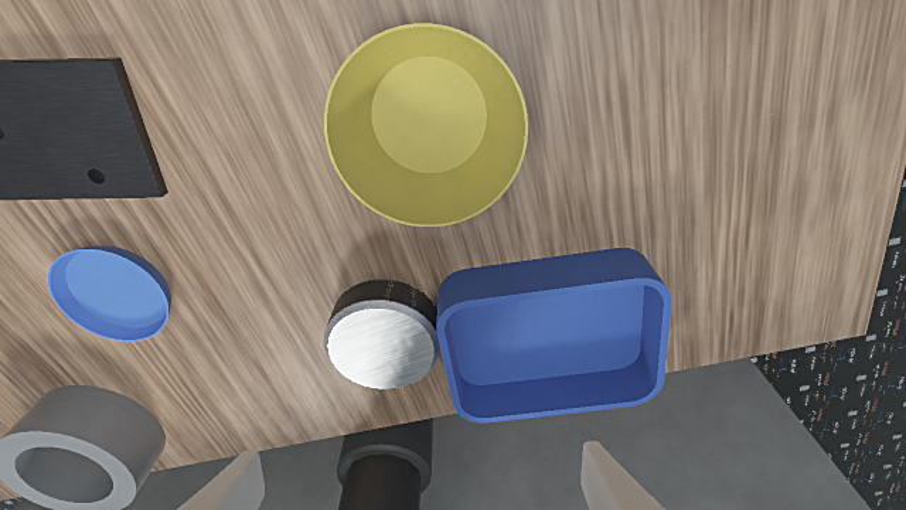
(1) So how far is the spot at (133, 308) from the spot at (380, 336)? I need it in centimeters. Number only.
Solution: 20
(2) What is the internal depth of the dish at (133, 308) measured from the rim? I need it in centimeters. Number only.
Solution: 1
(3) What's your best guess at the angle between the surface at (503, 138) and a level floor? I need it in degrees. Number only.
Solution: 64
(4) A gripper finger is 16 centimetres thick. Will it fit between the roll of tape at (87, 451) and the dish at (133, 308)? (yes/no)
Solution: no
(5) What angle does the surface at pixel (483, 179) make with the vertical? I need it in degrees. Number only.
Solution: 25
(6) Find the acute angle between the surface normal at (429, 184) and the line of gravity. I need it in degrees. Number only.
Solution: 62
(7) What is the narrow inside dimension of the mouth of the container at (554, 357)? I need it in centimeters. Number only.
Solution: 11
